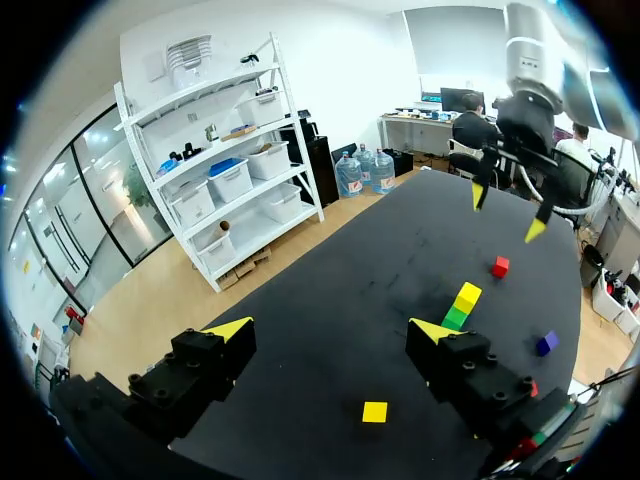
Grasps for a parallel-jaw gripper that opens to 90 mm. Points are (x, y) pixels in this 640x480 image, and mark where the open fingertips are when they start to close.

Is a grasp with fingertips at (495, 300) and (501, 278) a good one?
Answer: No

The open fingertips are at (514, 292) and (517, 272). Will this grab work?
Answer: No

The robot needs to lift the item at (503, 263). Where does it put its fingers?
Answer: [[489, 266], [508, 274]]

